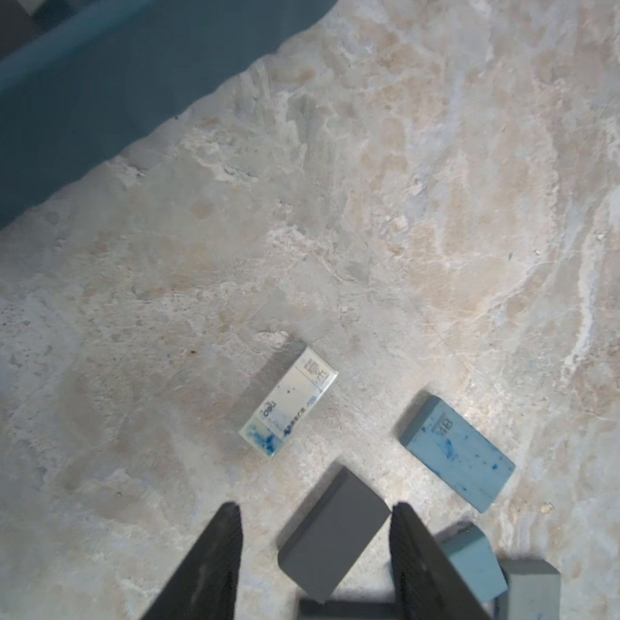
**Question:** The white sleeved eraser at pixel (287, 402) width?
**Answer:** 0.016 meters

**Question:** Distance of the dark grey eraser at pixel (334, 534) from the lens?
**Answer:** 0.144 meters

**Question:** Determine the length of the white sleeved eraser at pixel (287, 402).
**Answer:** 0.042 meters

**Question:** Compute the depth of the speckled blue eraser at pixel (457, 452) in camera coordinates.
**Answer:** 0.150 meters

